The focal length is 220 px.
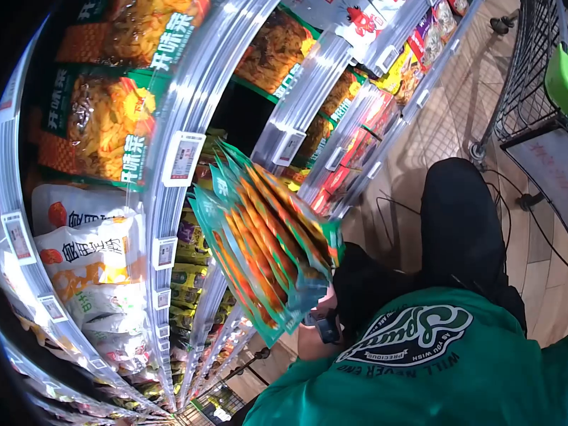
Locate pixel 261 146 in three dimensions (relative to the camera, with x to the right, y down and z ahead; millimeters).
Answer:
(-43, -118, 378)

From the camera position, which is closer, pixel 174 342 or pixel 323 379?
pixel 323 379

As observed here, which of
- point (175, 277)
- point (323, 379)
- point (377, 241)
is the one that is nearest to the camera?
point (323, 379)

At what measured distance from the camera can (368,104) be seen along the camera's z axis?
1.581 ft

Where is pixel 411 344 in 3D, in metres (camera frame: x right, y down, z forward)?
(0.183, 0.196, 0.240)

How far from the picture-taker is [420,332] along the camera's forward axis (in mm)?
243

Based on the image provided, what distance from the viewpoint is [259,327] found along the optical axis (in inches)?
7.98

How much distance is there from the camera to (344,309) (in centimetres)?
52.8

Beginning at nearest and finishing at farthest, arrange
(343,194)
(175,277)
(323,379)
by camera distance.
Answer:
(323,379)
(175,277)
(343,194)

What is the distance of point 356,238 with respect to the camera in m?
0.880

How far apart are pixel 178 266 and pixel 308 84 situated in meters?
0.477

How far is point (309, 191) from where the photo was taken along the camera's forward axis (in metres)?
0.608

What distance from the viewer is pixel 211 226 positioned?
236mm

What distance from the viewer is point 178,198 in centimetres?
27.3

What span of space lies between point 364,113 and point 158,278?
60.0 centimetres

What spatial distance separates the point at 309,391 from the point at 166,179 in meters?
0.327

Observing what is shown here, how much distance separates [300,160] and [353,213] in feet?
1.429

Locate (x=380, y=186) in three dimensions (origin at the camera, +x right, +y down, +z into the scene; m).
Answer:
(0.377, -0.106, 0.795)

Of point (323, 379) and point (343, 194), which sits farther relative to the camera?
point (343, 194)

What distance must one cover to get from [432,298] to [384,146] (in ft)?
1.748

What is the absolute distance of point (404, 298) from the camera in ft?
1.174

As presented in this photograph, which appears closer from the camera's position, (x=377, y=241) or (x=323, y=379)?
(x=323, y=379)

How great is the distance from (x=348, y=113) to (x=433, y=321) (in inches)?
18.82
